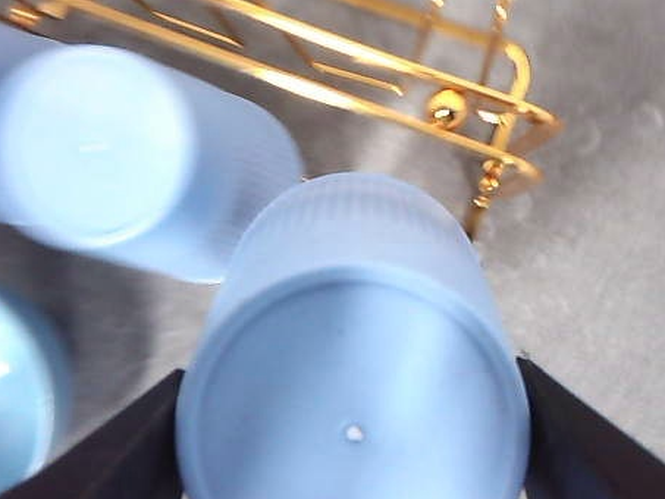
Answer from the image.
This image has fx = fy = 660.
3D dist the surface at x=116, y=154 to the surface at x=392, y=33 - 172 mm
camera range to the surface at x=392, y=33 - 308 mm
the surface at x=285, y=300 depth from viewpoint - 102 mm
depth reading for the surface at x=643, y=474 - 82 mm
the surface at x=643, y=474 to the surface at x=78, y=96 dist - 161 mm
